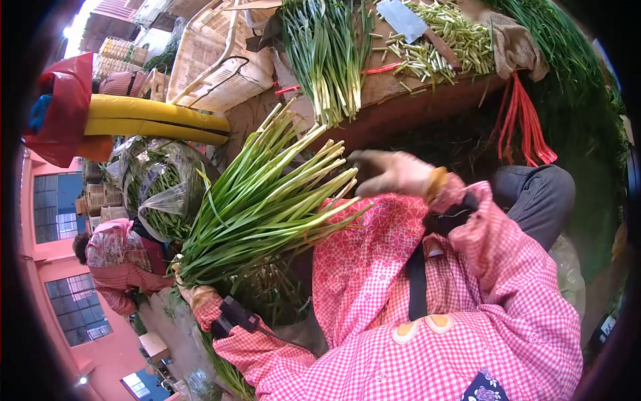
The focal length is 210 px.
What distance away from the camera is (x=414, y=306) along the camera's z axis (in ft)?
0.847

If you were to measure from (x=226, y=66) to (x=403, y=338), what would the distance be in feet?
2.823

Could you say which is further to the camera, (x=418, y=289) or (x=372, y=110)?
(x=372, y=110)

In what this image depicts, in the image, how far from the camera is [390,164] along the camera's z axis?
0.277 metres

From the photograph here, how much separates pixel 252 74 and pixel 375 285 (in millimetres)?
835

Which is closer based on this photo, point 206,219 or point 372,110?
point 206,219

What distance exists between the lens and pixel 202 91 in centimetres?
64.8

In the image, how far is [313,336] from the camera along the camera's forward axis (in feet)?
1.347

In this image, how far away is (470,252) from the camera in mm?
210

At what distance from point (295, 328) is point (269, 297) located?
0.098m

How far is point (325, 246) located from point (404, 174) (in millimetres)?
174

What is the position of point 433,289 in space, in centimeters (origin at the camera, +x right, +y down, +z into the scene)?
(16.4, 13.8, 26.6)

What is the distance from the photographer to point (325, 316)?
1.099ft

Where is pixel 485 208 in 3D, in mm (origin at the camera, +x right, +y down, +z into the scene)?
(196, 9, 199)

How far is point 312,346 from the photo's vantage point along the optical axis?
402 millimetres

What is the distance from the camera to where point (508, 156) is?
0.386 m

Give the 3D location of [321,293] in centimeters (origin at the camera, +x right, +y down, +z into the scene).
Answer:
(-1.0, 16.2, 33.7)

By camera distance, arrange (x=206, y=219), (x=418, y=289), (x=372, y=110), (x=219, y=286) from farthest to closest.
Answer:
(x=372, y=110) → (x=219, y=286) → (x=206, y=219) → (x=418, y=289)

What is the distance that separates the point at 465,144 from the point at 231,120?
3.512ft

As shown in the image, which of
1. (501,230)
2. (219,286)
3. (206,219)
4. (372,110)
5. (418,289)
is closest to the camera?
(501,230)

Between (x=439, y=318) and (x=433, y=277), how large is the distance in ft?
0.324

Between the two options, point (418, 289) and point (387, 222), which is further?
point (387, 222)

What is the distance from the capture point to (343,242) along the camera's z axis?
0.347 meters
